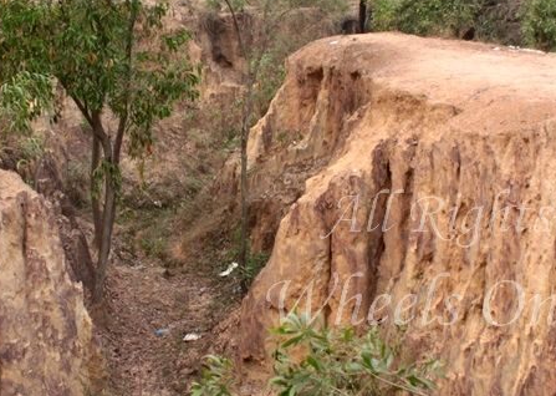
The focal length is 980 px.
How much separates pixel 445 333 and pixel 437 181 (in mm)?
1526

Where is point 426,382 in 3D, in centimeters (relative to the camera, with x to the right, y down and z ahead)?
(78, 97, 526)

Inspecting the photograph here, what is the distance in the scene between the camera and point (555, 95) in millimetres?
8656

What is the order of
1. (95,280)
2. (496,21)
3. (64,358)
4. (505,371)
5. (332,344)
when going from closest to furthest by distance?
(332,344) < (505,371) < (64,358) < (95,280) < (496,21)

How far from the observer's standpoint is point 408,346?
8700 mm

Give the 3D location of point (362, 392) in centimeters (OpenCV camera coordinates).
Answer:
(48, 110, 564)

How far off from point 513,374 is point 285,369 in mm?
2418

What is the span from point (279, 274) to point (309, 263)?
432 mm

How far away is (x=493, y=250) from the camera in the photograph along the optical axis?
316 inches

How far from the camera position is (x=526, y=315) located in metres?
7.40

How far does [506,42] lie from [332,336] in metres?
13.3

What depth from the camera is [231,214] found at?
1438 cm

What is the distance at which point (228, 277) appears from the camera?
13.1m

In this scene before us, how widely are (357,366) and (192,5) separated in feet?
58.4

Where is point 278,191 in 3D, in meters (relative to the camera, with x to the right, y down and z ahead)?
(0.00, -0.10, 13.35)

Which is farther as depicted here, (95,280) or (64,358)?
(95,280)

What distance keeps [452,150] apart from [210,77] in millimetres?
12849

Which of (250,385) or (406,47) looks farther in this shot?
(406,47)

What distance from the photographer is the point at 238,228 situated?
14.0 metres

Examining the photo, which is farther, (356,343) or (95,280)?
(95,280)

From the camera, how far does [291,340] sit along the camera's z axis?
505cm

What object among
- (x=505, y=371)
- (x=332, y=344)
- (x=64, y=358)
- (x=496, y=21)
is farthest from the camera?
(x=496, y=21)

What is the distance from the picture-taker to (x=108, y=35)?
10.8 m
